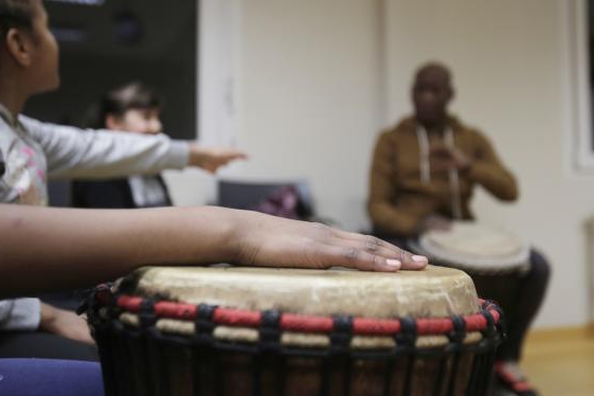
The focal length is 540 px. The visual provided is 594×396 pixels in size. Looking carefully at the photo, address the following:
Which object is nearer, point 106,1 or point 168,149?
point 168,149

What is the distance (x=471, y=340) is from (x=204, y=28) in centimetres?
247

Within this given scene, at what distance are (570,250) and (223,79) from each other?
7.07ft

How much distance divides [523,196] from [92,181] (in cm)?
227

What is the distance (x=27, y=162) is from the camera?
3.10 ft

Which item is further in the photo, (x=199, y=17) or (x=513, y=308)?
(x=199, y=17)

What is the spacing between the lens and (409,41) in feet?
9.31

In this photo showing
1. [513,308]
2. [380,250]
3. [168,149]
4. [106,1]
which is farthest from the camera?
[106,1]

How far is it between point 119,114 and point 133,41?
878 mm

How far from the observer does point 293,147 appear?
2740mm

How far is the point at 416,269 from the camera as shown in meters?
0.63

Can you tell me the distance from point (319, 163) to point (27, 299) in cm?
200

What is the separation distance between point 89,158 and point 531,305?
1.69m

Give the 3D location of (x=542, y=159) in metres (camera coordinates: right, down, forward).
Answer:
(1.39, -0.22, 3.11)

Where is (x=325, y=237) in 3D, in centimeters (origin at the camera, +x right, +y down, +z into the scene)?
(3, 4, 61)

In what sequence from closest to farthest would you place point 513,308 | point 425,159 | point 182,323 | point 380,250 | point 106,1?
point 182,323
point 380,250
point 513,308
point 425,159
point 106,1

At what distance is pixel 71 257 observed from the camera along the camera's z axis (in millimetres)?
510

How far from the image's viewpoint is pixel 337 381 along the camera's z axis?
52 centimetres

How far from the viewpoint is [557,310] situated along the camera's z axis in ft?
10.2

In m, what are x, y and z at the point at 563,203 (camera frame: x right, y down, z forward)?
(1.51, 0.03, 3.14)

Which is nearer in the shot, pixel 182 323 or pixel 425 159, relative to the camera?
pixel 182 323

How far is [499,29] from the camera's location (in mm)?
3013

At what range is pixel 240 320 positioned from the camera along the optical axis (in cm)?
51
